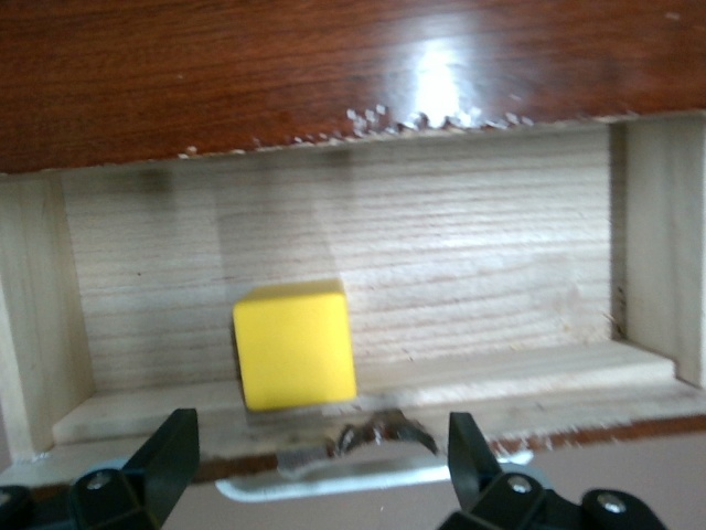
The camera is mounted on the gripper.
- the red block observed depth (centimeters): Not visible
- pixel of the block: 295,343
